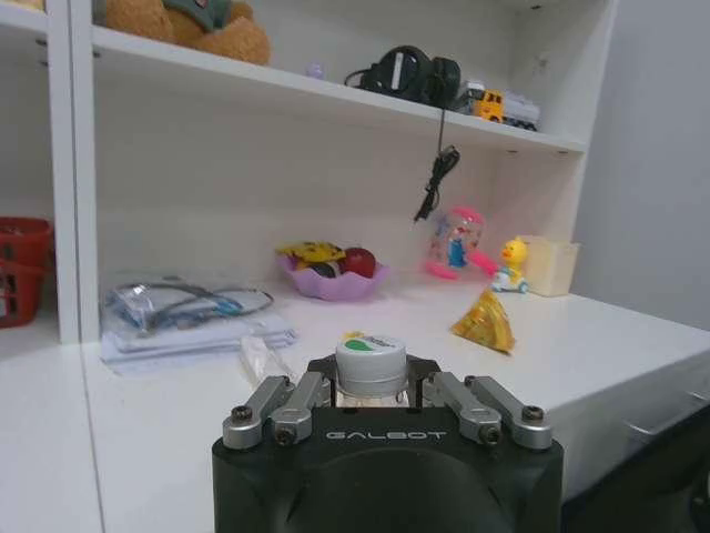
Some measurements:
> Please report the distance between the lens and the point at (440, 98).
654 mm
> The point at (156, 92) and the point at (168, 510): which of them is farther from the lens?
the point at (156, 92)
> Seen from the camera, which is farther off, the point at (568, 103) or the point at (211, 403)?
the point at (568, 103)
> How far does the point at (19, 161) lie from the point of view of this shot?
510 mm
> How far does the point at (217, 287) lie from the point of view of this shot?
594 mm
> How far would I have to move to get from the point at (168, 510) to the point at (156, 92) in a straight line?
571 mm
